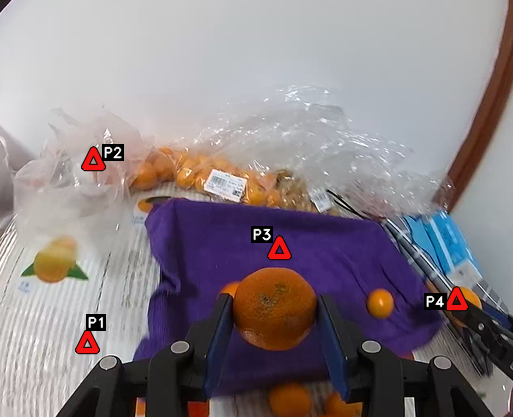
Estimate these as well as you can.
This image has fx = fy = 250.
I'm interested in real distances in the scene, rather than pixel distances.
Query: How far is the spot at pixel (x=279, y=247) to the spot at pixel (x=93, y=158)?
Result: 24.6 centimetres
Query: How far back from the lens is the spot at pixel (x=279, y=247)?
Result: 31.6 centimetres
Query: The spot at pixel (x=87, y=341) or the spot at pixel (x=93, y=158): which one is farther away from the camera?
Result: The spot at pixel (x=93, y=158)
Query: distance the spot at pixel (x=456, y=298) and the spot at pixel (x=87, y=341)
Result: 32.9 centimetres
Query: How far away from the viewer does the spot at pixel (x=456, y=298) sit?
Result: 15.4 centimetres
